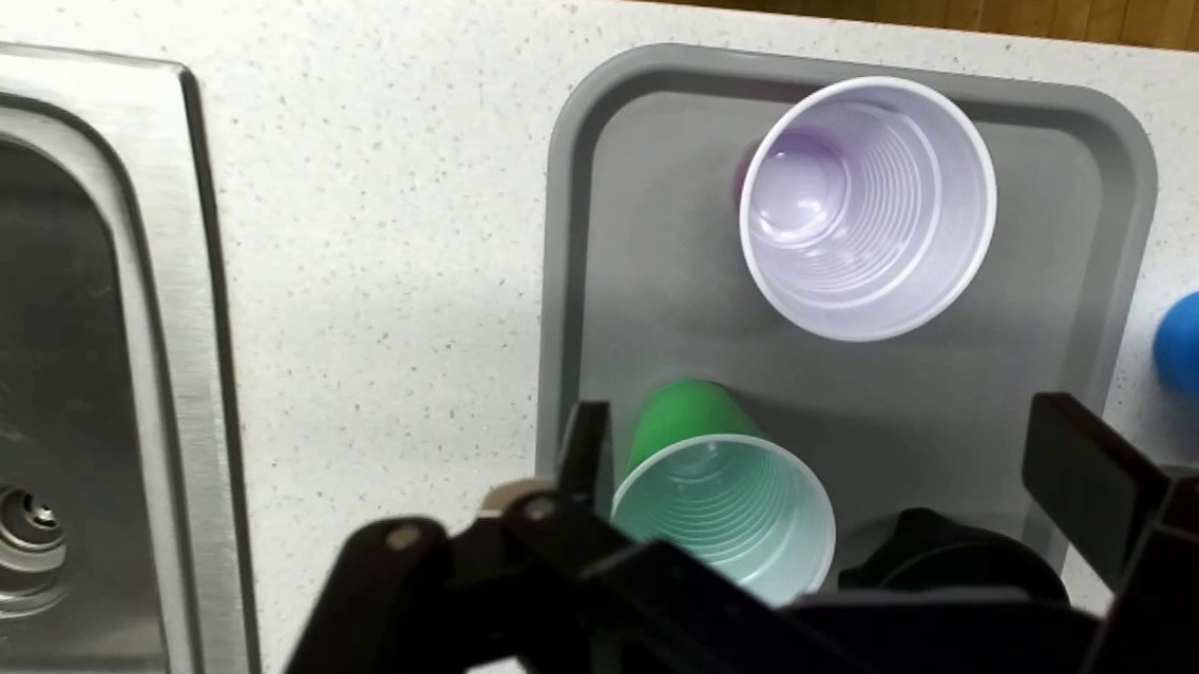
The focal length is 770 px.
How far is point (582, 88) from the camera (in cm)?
34.8
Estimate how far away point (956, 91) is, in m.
0.367
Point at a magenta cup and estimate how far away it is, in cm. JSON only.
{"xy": [867, 195], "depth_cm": 36.3}
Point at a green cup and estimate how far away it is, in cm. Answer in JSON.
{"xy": [722, 494], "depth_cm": 40.0}
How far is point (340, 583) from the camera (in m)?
0.096
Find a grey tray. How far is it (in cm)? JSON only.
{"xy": [900, 411], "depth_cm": 42.6}
